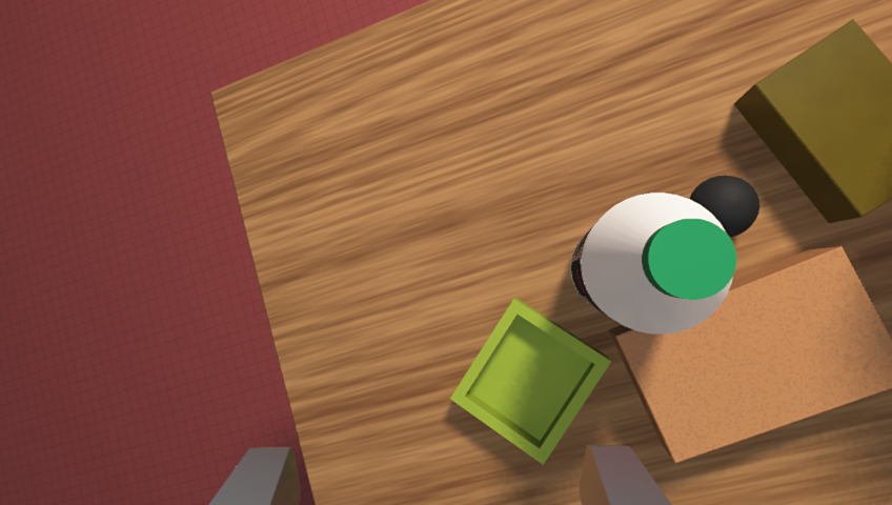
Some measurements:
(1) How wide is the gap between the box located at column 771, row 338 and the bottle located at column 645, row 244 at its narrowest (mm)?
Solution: 5
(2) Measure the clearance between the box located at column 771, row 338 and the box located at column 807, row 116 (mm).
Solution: 22
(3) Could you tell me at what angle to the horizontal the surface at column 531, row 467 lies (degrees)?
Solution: 0
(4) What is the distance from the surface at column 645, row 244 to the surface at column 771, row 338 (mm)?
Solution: 178
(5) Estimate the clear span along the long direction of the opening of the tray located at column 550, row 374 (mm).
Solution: 72
